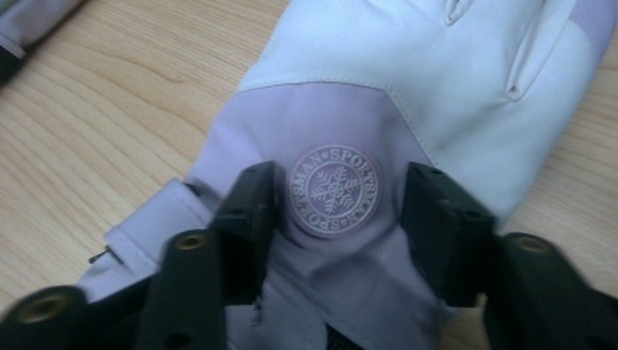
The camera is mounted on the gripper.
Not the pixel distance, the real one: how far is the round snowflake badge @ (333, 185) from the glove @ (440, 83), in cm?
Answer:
5.0 centimeters
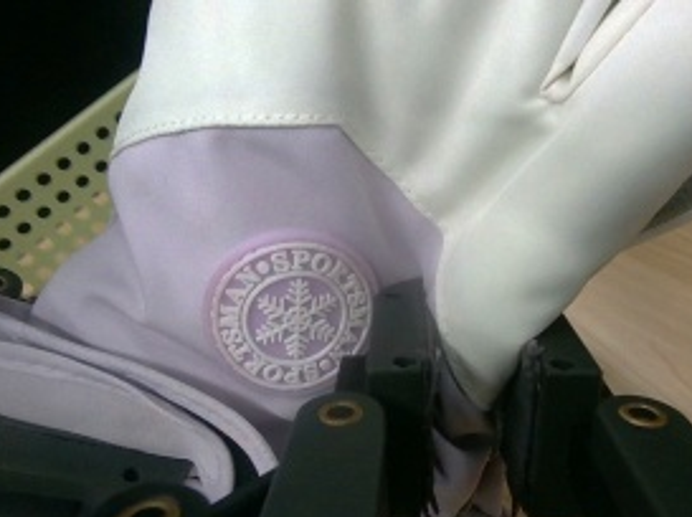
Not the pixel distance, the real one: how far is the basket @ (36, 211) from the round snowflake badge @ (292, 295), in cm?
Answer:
33.6 centimeters
